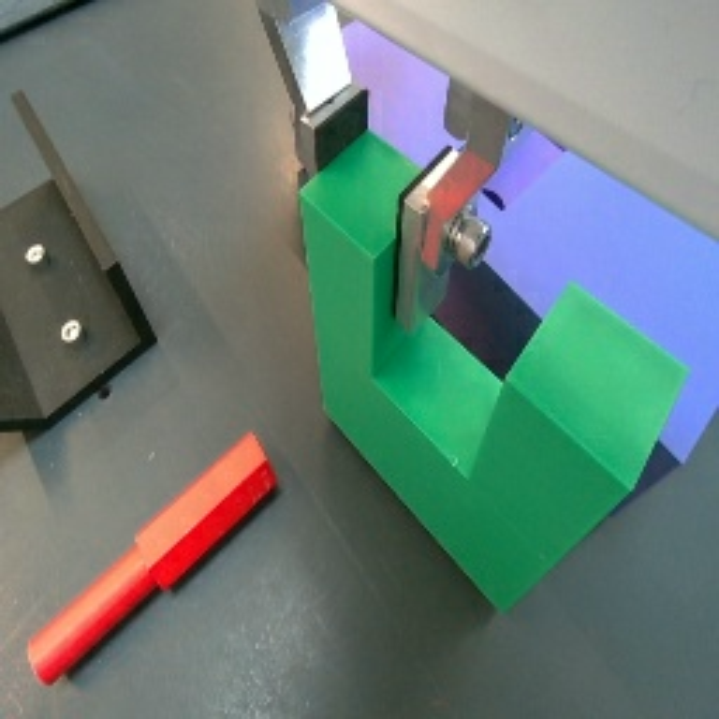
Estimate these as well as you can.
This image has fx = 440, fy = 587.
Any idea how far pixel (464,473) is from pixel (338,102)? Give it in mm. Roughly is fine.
About 98 millimetres, straight-line.

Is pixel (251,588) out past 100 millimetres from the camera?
yes

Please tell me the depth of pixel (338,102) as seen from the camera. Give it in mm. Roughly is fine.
Its depth is about 134 millimetres.

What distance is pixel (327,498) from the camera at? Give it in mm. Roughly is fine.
198 millimetres.

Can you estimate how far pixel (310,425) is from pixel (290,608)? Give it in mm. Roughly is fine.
Just about 62 millimetres.

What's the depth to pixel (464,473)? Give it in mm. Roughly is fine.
146 millimetres.

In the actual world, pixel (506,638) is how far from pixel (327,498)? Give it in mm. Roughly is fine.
My estimate is 86 millimetres.

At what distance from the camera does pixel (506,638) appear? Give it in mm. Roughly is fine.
Close to 176 millimetres.

